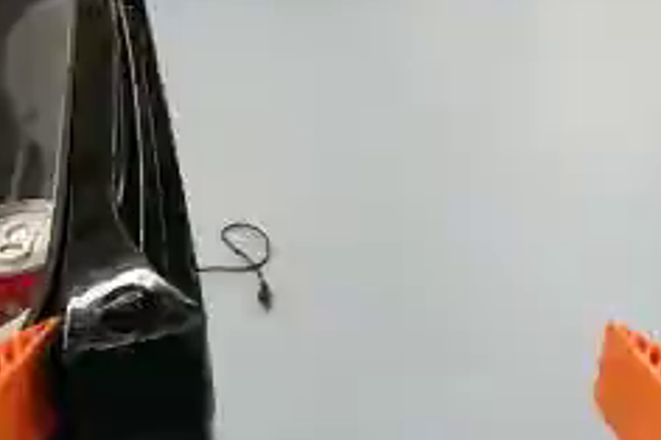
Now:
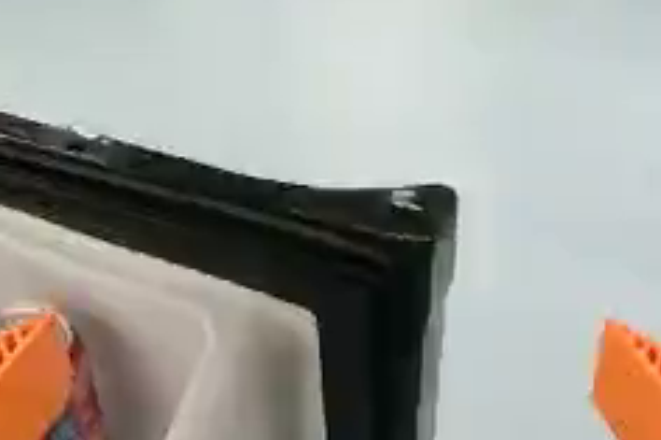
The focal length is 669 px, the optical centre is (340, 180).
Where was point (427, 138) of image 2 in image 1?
[641, 161]
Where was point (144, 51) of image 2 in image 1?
[376, 25]
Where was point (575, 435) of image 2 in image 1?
out of view
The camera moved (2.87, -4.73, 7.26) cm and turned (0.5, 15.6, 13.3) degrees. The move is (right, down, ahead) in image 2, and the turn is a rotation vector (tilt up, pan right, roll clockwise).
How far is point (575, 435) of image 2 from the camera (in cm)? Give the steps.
In image 1: out of view, so can't triangulate
Depth ≈ 109.1 cm
